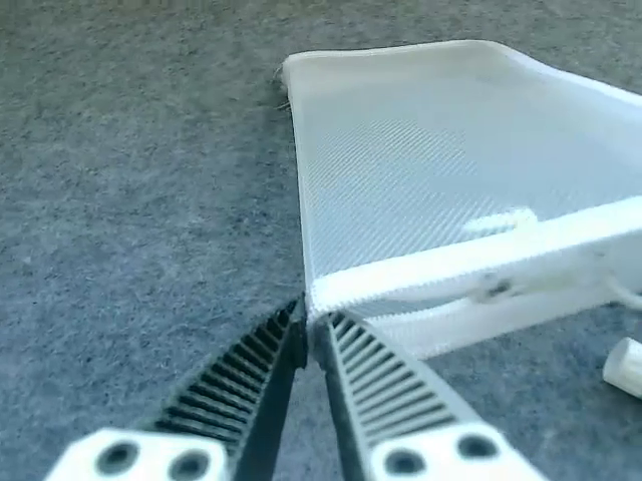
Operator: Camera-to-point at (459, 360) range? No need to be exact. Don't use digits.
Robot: Nineteen centimetres
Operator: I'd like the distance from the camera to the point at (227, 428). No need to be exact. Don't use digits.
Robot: Eight centimetres
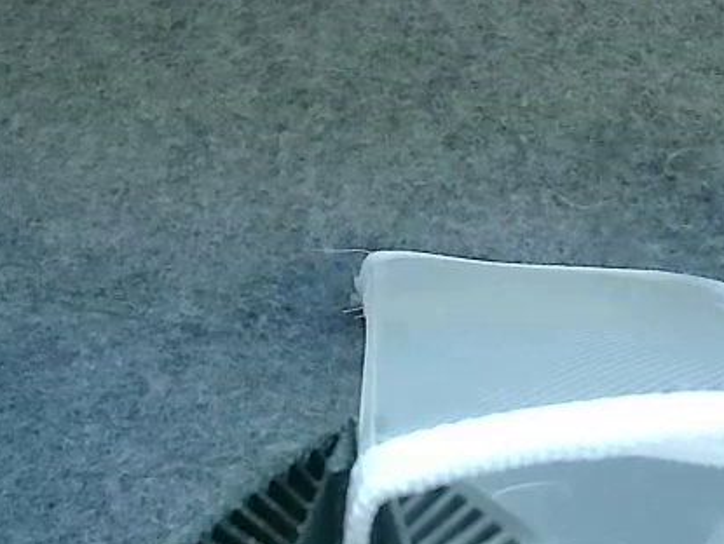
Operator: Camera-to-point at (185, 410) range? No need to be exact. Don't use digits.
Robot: Twenty-eight centimetres
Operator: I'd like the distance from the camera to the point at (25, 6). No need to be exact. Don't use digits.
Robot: Thirty-eight centimetres
